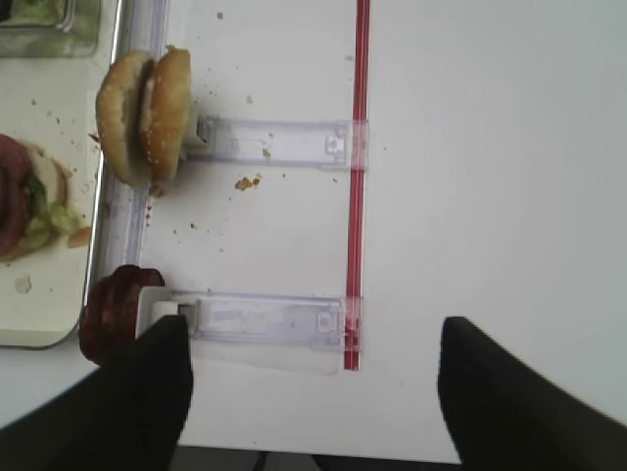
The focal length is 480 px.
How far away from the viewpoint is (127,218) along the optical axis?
0.359m

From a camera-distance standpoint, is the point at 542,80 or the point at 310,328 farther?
the point at 542,80

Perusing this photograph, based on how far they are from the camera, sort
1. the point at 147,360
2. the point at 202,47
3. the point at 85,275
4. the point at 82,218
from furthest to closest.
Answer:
the point at 202,47, the point at 82,218, the point at 85,275, the point at 147,360

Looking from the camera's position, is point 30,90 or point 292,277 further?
point 30,90

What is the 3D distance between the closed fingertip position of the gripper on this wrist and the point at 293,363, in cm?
22.9

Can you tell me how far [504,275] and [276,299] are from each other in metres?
0.164

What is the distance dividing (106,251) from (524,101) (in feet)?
1.088

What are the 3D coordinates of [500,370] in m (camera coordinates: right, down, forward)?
(0.034, 0.028, 0.090)

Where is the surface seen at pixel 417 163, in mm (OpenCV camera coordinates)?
(76, -43, 358)

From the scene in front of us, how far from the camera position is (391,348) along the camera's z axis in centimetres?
33.7

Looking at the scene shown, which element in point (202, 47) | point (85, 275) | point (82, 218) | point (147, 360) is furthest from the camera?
point (202, 47)

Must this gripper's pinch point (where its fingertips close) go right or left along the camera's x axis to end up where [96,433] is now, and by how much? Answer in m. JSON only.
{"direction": "left", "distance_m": 0.033}

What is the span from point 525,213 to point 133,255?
28.8 centimetres

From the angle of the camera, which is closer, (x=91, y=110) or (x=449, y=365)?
(x=449, y=365)

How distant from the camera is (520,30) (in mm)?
372

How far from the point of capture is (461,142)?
1.180 feet

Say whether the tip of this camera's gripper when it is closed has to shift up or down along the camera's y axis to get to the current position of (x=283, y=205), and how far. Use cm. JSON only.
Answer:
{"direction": "up", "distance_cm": 4.4}

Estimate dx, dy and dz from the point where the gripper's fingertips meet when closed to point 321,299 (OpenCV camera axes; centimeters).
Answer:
(0.4, 2.4, 22.4)

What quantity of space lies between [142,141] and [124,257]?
0.329ft

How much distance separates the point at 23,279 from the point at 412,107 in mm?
315

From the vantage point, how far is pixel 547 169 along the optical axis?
0.354m

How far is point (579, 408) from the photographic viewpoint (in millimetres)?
78

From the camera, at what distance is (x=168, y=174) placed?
0.309 metres

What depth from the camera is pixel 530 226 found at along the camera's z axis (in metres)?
0.348

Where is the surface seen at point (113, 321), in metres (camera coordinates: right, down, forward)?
(-0.122, 0.060, 0.289)

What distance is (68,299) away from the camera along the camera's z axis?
34.8 cm

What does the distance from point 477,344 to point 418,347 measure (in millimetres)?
249
